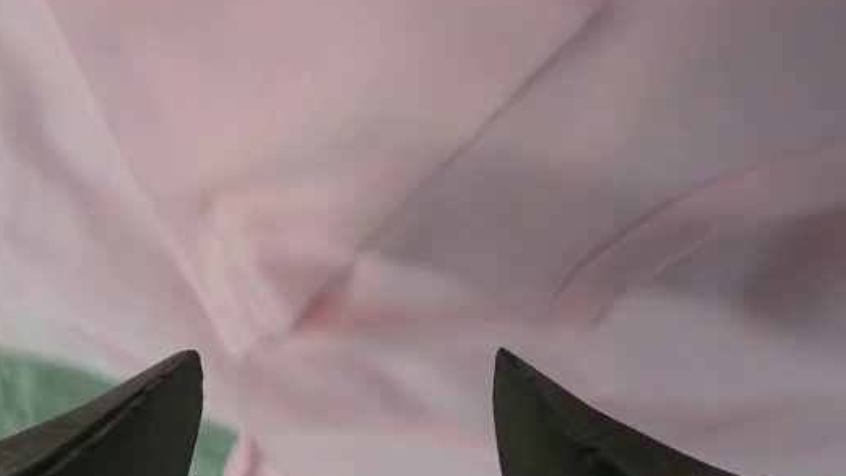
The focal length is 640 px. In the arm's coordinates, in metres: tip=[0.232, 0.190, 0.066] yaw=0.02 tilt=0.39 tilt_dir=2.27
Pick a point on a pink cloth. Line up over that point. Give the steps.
Pink cloth: pixel (345, 150)
Spot straight below the gripper: (394, 258)
Offset right in the image ≈ -0.014 m
Offset up in the image ≈ 0.033 m
Image right, in the arm's axes = (cos(yaw), sin(yaw)) = (cos(0.02), sin(0.02)) = (1.000, 0.020)
Image up, in the arm's axes = (-sin(yaw), cos(yaw)) = (-0.020, 1.000)
Move = offset right × image right + offset up × image up = -0.014 × (1.000, 0.020) + 0.033 × (-0.020, 1.000) = (-0.015, 0.033) m
New position = tip + move = (0.232, 0.190) + (-0.015, 0.033) = (0.217, 0.223) m
Distance to move = √((-0.015)² + 0.033²) = 0.036 m
Lined up to begin with (within 0.02 m)? 0.036 ≥ 0.02, so no
